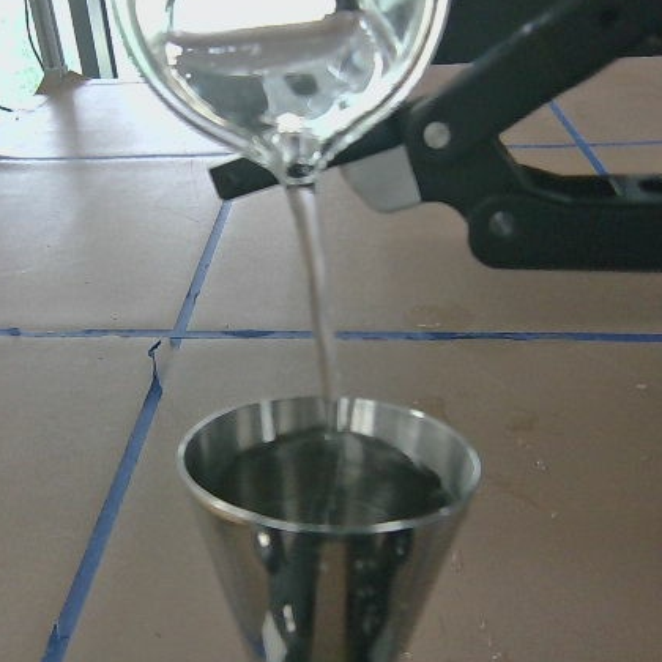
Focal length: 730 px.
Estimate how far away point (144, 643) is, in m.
0.348
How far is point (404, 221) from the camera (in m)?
0.718
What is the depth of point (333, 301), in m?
0.601
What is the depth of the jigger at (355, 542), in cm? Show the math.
Actual size ~ 4.9 cm
Opposite edges: (207, 542), (450, 542)
Size in the image = 450 - 207 = 243 px
Depth = focal length * actual size / size in the image = 730 * 4.9 / 243 = 14.7 cm
